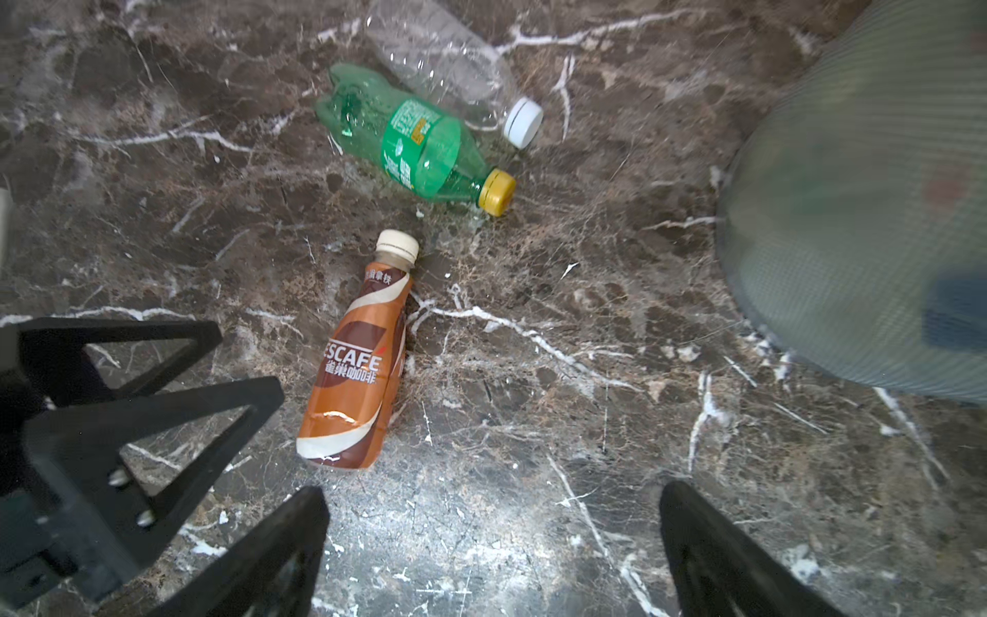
Question: What camera-frame translation would place the white-capped bottle @ (430, 50) exactly where the brown bottle @ (347, 416) is (left/right, up/down, forward/back)? (Unit: inches)
Answer: 1.9 in left, 10.2 in down, 1.5 in back

Question: Quick one: in the image, is the green bottle @ (382, 123) down or up from the brown bottle @ (347, 416)?
Answer: Up

Question: quick check: the green bottle @ (382, 123) to the left of gripper?
Answer: Yes

